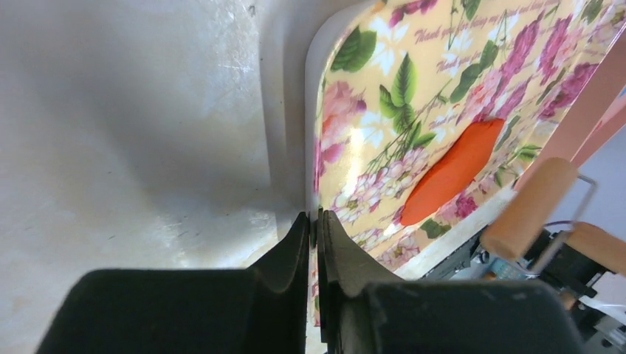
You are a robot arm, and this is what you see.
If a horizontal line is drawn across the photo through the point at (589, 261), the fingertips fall above it.
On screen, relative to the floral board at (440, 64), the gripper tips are lower.
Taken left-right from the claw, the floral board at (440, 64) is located 5 cm to the right.
